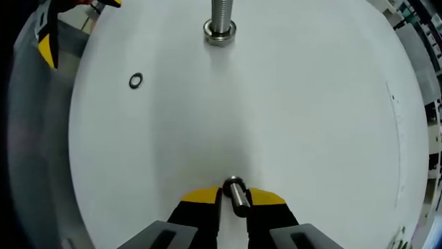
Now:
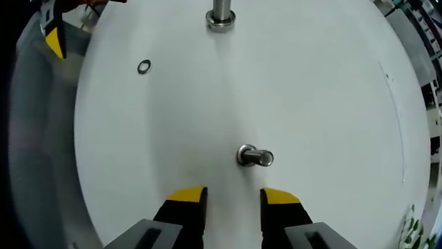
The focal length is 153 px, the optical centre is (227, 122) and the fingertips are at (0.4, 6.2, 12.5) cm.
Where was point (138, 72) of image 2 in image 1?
[130, 86]
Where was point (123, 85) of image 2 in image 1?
[117, 95]
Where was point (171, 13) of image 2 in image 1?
[168, 18]
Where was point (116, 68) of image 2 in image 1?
[109, 77]
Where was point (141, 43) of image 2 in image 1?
[137, 52]
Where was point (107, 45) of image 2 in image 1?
[103, 50]
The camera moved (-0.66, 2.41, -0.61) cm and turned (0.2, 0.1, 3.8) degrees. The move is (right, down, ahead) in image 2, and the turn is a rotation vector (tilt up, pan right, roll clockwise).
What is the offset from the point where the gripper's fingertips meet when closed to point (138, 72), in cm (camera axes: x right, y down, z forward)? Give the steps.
Same point in image 1: (130, 86)
Lens distortion: too large to triangulate
Depth by eye ≈ 14.8 cm
Right of the camera ≈ -10.2 cm
Down from the camera ≈ -5.7 cm
Offset = (right, down, depth) − fingertips = (-10.2, -5.7, 14.8) − (0.4, 6.2, 12.5) = (-10.6, -11.9, 2.3) cm
Is that point where the fingertips would close? no
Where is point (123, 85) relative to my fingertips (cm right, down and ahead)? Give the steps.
Same point in image 1: (117, 95)
Lens distortion: too large to triangulate
Depth by eye ≈ 14.4 cm
Right of the camera ≈ -12.0 cm
Down from the camera ≈ -4.3 cm
Offset = (right, down, depth) − fingertips = (-12.0, -4.3, 14.4) − (0.4, 6.2, 12.5) = (-12.4, -10.5, 1.9) cm
Is that point where the fingertips would close? no
